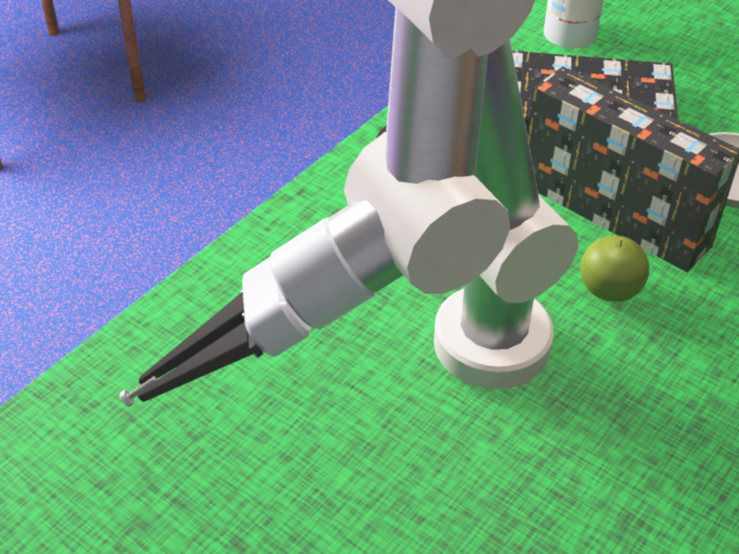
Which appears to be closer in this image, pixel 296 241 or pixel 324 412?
pixel 296 241

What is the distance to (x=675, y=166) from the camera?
3.922 feet

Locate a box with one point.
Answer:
(630, 167)

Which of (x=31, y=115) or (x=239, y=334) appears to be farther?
(x=31, y=115)

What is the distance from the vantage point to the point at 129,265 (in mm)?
2263

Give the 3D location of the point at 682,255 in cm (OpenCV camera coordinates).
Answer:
(35.1, -2.5, 125.7)

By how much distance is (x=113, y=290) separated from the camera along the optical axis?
7.264 feet

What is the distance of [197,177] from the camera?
8.068 ft

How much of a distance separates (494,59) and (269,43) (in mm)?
2044

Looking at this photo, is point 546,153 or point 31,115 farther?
point 31,115

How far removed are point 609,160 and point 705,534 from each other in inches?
17.02

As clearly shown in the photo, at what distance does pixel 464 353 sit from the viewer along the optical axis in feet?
3.719

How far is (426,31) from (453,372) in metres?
0.450

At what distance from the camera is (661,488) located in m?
1.063

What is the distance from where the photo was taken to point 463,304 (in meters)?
1.133

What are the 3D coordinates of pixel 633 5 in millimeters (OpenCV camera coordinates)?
(391, -402, 1663)

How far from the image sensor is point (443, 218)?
83.0 cm

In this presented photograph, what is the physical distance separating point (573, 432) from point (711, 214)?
11.96 inches
